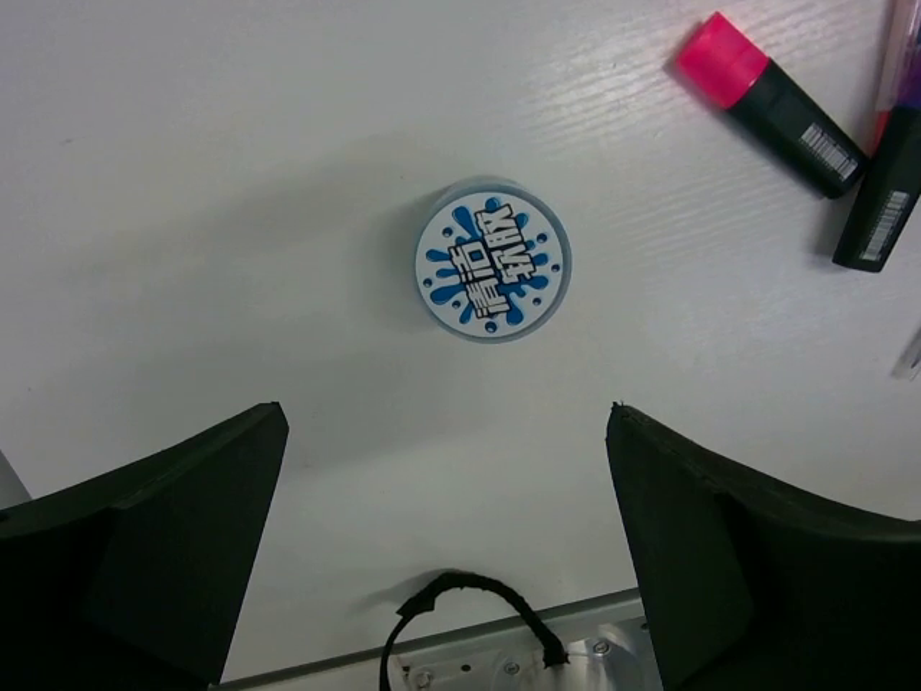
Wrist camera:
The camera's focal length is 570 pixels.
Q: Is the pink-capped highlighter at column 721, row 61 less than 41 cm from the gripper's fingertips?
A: Yes.
